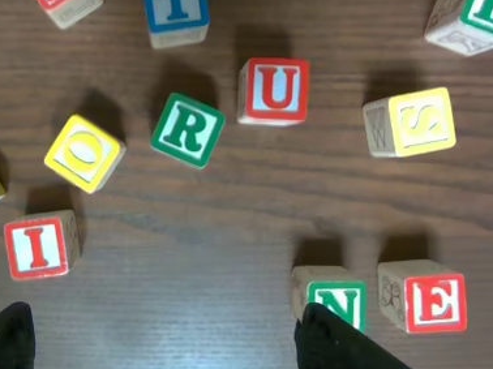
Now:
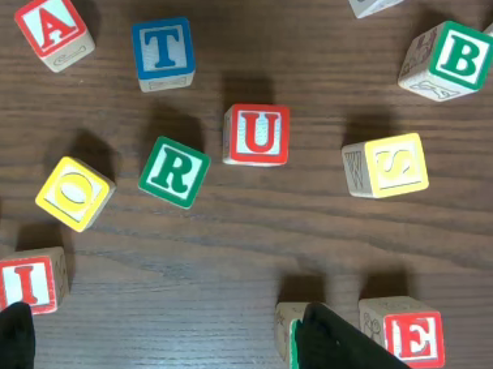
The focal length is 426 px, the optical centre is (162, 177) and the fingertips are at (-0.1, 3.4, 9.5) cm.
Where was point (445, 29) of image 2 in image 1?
out of view
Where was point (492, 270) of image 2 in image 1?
out of view
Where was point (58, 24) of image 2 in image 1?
out of view
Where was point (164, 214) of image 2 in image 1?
[177, 176]
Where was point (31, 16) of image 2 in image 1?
out of view
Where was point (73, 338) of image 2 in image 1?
[85, 302]
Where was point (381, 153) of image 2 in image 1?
[406, 108]
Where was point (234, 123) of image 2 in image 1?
[250, 78]
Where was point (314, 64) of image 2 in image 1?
[335, 17]
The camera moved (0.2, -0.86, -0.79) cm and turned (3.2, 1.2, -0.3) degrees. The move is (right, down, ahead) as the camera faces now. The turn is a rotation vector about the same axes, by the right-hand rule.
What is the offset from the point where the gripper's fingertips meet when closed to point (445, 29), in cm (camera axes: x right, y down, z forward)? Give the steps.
Match in image 1: out of view, so can't triangulate
Depth by eye ~ 22.0 cm
Right of the camera ~ 14.8 cm
Down from the camera ~ -7.8 cm
From the fingertips = (right, down, depth) - fingertips = (14.8, -7.8, 22.0) - (-0.1, 3.4, 9.5) = (14.9, -11.2, 12.5) cm
Between the fingers? no
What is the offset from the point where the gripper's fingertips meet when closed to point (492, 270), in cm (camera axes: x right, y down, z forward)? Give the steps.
Match in image 1: out of view, so can't triangulate
Depth by eye ~ 24.8 cm
Right of the camera ~ 19.5 cm
Down from the camera ~ 5.5 cm
From the fingertips = (right, down, depth) - fingertips = (19.5, 5.5, 24.8) - (-0.1, 3.4, 9.5) = (19.6, 2.1, 15.3) cm
Between the fingers? no
